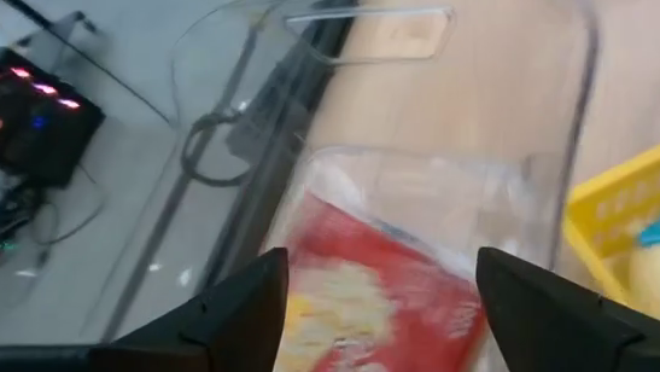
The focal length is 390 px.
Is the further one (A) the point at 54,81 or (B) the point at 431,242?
(A) the point at 54,81

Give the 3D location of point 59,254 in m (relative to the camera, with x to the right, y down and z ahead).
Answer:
(-1.158, 0.294, 1.706)

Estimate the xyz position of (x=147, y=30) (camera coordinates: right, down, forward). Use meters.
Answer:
(-0.993, -0.846, 2.180)

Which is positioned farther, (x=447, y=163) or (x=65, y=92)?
(x=65, y=92)

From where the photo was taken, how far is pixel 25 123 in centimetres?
175.7

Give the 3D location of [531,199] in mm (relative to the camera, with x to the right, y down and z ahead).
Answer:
(92, 6, 175)

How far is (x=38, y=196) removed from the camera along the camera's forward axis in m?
1.95

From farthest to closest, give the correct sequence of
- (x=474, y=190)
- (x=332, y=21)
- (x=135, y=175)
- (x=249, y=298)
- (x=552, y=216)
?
(x=135, y=175), (x=332, y=21), (x=474, y=190), (x=552, y=216), (x=249, y=298)

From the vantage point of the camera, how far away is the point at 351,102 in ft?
0.81

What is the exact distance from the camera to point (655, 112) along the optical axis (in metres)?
0.17

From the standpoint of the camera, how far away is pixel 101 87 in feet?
7.00

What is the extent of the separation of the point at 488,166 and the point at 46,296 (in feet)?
6.42

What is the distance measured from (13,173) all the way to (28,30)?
4.155 feet

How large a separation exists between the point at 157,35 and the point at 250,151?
2206 millimetres

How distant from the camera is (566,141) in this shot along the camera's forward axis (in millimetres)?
179

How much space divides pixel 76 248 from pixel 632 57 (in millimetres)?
1948

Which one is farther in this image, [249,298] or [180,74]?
[180,74]

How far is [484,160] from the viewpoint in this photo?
19.3 centimetres

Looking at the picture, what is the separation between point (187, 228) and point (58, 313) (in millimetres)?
681

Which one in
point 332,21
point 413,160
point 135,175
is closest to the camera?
point 413,160

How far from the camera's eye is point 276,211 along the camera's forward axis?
0.764 feet

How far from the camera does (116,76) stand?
6.950ft

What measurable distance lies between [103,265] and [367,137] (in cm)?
165.1
